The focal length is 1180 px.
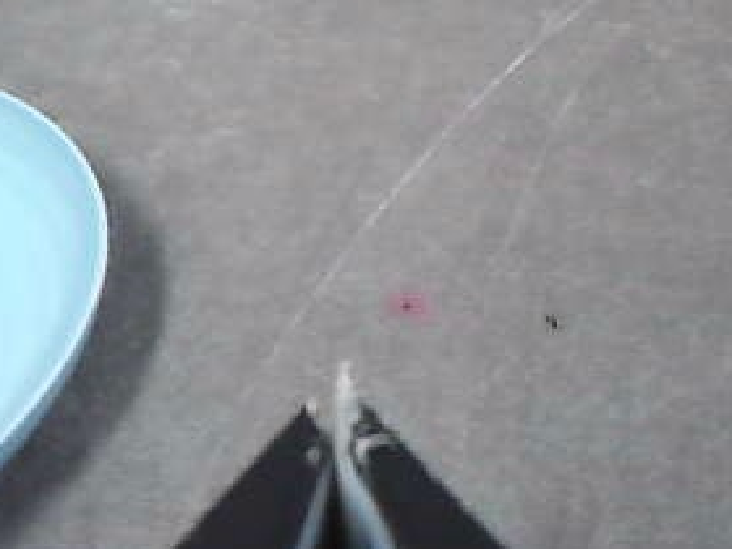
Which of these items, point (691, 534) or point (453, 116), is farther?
point (453, 116)

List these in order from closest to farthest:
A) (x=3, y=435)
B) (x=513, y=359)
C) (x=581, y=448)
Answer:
(x=3, y=435)
(x=581, y=448)
(x=513, y=359)

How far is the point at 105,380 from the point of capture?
284mm

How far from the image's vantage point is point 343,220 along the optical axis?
12.89 inches

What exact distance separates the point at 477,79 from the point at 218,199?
3.92 inches

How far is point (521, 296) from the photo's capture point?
11.96 inches

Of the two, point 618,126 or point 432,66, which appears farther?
point 432,66

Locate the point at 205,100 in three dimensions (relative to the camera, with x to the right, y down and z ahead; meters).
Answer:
(-0.051, -0.056, 0.373)

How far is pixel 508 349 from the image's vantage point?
11.43 inches

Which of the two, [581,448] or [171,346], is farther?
[171,346]

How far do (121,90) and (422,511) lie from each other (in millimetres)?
298

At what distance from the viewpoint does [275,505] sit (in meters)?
0.103

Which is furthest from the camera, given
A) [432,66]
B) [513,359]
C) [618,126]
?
[432,66]

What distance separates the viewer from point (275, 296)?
1.001 feet

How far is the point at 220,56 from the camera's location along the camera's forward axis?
0.392m

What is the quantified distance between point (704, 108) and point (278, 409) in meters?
0.174

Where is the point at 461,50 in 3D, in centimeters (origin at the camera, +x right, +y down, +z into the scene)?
(3.2, -7.5, 39.2)

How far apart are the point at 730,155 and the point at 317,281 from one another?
0.131m

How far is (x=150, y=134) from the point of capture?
1.181ft

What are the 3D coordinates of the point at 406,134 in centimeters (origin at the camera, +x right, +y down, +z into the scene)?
(1.2, -4.3, 35.8)

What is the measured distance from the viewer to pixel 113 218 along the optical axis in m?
0.329

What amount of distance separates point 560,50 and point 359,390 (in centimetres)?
16.5
